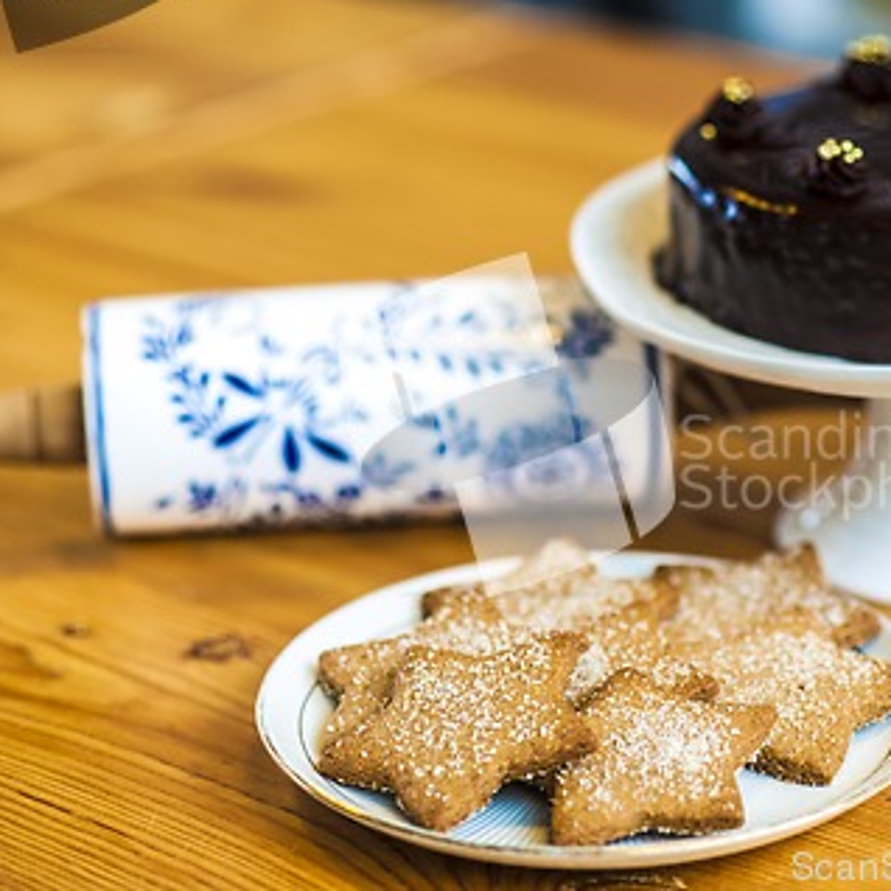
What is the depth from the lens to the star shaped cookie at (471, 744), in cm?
93.7
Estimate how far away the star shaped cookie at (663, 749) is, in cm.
92.5
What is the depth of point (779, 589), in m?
1.035
